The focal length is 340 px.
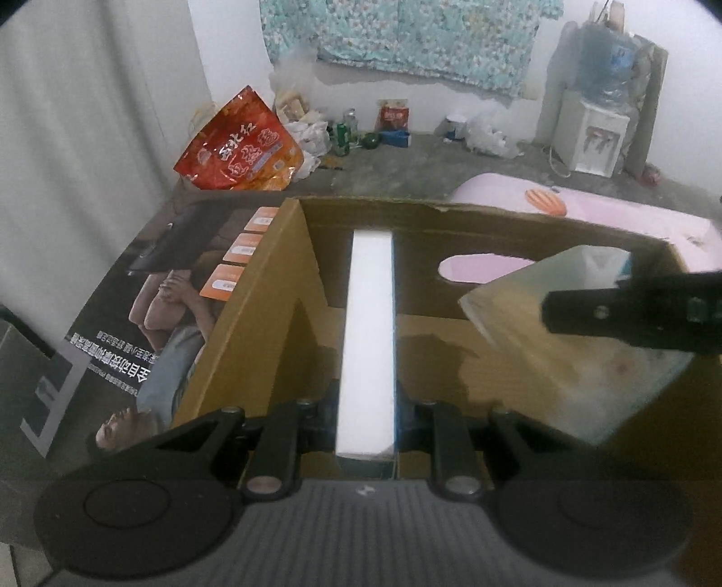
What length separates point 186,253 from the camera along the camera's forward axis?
0.453 meters

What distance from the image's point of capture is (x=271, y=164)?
3.817ft

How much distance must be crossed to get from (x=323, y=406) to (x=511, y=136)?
1.757 meters

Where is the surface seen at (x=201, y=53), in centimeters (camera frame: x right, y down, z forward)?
(-65.9, -101.8, 94.4)

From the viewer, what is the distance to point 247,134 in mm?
1054

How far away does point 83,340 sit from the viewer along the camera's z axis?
14.44 inches

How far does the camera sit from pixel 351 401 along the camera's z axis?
0.351ft

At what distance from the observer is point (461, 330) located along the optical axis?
0.281 meters

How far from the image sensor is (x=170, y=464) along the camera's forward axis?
6.1cm

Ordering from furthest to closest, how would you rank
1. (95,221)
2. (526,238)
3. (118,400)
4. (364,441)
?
(95,221)
(118,400)
(526,238)
(364,441)

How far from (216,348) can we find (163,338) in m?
0.281

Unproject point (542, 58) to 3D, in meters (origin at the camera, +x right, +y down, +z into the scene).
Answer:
(0.799, -1.141, 1.078)

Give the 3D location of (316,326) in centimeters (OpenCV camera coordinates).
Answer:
(-4.0, 1.3, 26.8)

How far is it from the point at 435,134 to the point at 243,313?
1641mm

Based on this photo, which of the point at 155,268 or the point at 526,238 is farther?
the point at 155,268

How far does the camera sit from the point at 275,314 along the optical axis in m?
0.200

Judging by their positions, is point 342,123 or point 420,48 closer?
point 420,48

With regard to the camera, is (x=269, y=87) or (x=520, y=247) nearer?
(x=520, y=247)

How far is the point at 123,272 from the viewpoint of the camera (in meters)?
0.444

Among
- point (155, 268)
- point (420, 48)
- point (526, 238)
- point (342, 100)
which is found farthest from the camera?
point (342, 100)

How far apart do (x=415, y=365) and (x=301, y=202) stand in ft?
0.496

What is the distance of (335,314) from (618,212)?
0.434 metres

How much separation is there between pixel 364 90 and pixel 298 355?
1553 mm
